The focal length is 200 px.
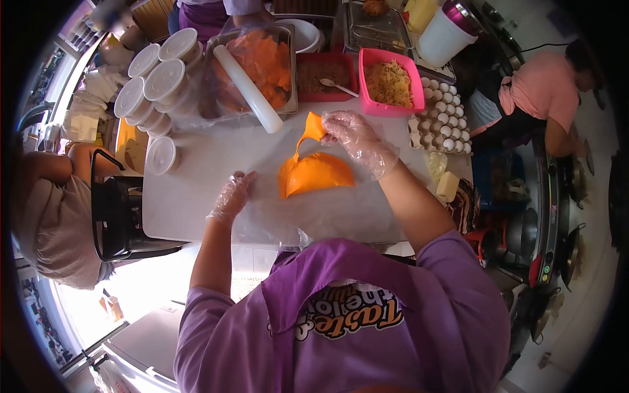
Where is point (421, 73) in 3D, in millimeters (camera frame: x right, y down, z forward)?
(376, -467, 550)

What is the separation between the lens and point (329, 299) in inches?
9.33

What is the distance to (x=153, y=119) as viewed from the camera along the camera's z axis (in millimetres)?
372

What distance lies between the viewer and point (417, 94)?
0.486m

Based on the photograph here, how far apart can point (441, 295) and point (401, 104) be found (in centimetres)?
52.8

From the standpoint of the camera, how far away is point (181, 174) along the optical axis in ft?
1.659

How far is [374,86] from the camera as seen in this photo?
503 mm

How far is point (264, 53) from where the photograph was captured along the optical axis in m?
0.399

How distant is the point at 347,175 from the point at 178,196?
520mm

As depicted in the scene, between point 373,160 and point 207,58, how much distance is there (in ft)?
1.714

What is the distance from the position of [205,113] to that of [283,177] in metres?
0.270

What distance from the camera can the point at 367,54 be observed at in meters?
0.504

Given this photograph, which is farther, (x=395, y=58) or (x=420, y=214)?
(x=395, y=58)

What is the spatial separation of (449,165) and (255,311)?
72.0cm

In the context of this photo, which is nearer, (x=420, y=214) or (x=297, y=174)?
(x=420, y=214)

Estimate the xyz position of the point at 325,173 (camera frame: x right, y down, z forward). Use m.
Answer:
(0.019, -0.073, 0.522)

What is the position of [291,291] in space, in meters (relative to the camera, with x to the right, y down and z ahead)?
(-0.034, 0.116, 0.240)

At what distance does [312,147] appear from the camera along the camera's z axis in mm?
558

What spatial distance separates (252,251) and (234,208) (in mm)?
851

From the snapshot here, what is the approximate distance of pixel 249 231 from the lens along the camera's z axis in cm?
51.9
